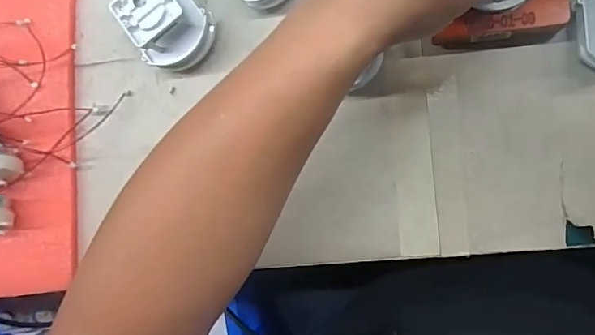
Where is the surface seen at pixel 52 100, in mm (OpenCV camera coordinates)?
(-205, -57, 434)

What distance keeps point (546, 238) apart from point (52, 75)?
1.403 ft

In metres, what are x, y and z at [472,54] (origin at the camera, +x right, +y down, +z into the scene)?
(0.139, -0.089, 0.351)

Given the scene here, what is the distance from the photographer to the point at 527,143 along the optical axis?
34.1 cm

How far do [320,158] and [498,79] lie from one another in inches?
6.02

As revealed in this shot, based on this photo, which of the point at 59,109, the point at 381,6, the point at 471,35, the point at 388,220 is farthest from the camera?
the point at 59,109

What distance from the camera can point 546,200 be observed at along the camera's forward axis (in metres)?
0.335

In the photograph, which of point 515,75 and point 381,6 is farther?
point 515,75

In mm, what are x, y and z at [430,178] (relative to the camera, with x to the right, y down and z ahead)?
(107, 8, 358)

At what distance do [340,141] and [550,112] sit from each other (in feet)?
0.539

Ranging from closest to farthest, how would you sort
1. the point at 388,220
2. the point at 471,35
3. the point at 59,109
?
the point at 471,35
the point at 388,220
the point at 59,109

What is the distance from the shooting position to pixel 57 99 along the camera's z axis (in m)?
0.435

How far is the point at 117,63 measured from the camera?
430mm

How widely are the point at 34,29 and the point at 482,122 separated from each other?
38.5 centimetres

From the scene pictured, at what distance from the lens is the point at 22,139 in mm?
428

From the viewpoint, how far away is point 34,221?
0.442 m

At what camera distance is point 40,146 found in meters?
0.437

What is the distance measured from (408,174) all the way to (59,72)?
12.18 inches

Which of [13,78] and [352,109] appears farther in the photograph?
[13,78]

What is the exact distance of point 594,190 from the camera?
32.7cm

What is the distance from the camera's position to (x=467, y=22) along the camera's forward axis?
1.080 ft

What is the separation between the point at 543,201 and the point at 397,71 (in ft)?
0.503

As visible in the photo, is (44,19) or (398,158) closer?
(398,158)
